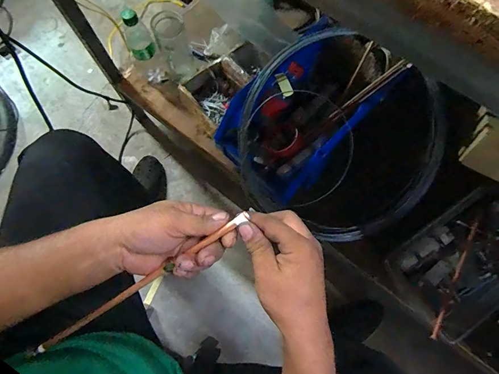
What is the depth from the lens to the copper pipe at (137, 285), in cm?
35.9
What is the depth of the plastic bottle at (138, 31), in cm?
71.4
